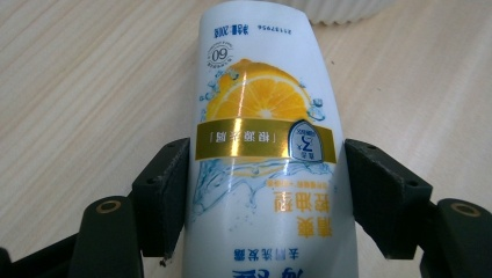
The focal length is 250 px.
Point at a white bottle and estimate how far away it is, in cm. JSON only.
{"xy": [267, 168], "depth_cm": 7.0}
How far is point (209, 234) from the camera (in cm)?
6.7
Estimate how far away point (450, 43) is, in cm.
13.9
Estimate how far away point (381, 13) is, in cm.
14.4
